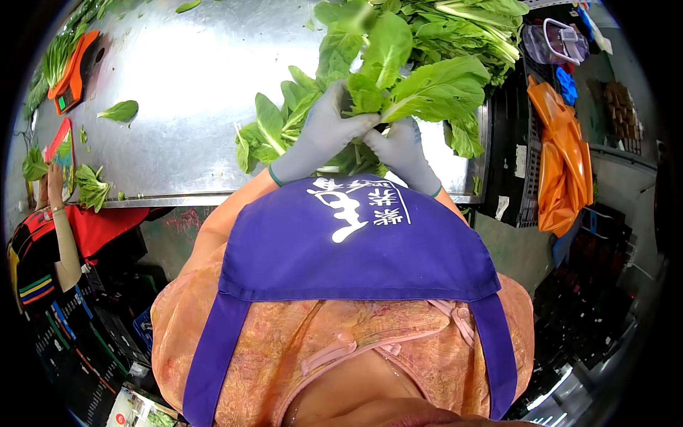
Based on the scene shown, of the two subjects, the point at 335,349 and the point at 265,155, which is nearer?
the point at 335,349

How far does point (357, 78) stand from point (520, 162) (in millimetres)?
417

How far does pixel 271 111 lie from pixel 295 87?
69mm

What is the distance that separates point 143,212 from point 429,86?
1.12 m

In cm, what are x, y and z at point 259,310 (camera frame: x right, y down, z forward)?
(-6.2, 7.8, 15.3)

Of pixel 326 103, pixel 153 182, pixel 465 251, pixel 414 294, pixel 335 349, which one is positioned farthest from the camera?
pixel 153 182

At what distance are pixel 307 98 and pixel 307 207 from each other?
231 millimetres

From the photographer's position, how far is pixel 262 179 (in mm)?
297

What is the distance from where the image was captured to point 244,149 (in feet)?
1.33

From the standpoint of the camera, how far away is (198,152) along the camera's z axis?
1.341 ft

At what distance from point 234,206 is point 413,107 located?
0.922 ft

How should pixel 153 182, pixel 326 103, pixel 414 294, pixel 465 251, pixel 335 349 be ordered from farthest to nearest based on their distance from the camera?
pixel 153 182
pixel 326 103
pixel 465 251
pixel 414 294
pixel 335 349

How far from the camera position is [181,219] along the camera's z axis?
1.25 meters

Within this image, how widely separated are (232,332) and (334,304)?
83mm

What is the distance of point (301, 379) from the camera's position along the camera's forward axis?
10.5 centimetres

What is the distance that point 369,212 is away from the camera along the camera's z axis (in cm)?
22.7

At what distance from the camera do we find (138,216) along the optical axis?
69.3cm

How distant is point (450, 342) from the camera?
0.437 ft

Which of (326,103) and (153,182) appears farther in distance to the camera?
(153,182)

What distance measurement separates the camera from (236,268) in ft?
0.57

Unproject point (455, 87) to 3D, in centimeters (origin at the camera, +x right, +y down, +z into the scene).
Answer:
(12.5, -13.2, 18.1)

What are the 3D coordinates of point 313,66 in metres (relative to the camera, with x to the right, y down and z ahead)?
(-0.052, -0.305, 0.386)
